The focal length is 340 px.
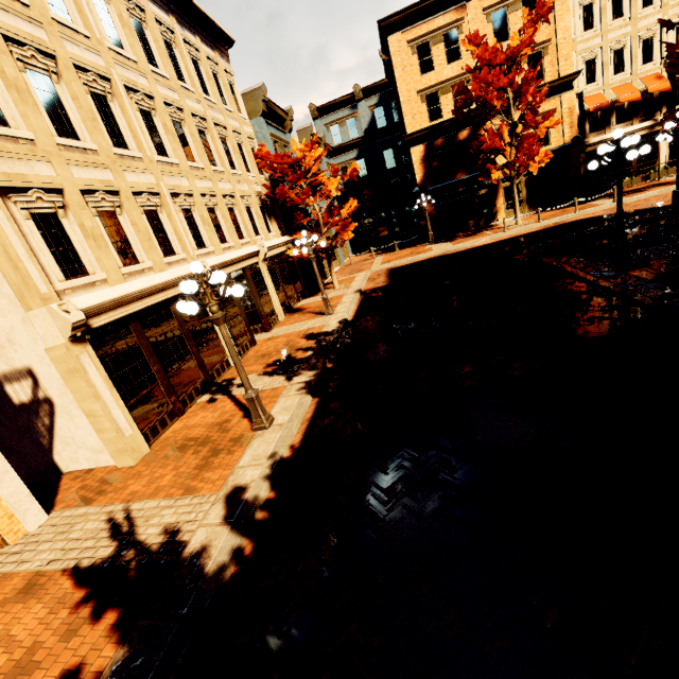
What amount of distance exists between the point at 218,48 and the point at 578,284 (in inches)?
744

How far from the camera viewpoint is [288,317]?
55.9 ft

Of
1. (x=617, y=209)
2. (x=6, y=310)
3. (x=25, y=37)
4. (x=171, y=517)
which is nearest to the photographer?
(x=171, y=517)

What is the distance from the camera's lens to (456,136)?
81.4ft

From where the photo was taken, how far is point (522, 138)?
757 inches

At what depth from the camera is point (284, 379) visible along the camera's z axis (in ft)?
31.6

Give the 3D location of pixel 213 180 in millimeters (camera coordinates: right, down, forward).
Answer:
(-4944, -6238, 13352)

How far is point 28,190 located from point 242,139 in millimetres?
12597

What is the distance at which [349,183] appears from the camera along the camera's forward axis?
124ft

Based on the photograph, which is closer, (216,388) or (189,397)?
(189,397)

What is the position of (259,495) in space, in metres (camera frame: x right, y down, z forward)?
(-1.27, 2.49, 5.40)

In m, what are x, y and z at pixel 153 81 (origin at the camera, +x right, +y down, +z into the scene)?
(-6.07, -8.42, 11.06)

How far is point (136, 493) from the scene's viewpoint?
21.5 ft

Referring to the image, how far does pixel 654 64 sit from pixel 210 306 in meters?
32.4

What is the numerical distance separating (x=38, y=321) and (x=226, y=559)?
587 centimetres

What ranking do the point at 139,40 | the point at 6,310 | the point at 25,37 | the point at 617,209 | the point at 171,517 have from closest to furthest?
the point at 171,517 < the point at 6,310 < the point at 25,37 < the point at 617,209 < the point at 139,40

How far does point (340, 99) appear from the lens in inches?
1356

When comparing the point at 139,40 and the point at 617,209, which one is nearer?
the point at 617,209

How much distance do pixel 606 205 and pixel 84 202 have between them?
24815 millimetres

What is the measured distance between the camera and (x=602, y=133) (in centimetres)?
2369

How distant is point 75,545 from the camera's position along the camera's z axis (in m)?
5.61

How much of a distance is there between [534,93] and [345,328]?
17669mm

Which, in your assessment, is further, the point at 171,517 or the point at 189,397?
the point at 189,397
